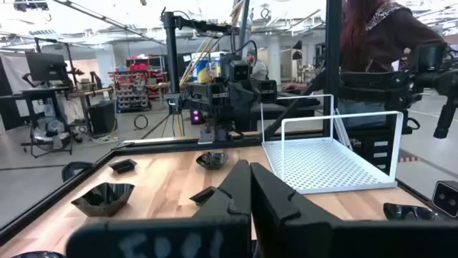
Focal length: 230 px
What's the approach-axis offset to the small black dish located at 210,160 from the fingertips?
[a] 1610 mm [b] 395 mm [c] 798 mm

[b]

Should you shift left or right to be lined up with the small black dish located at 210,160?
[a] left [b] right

[a]

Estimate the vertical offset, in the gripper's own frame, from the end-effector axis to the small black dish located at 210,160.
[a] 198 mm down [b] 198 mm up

[a]

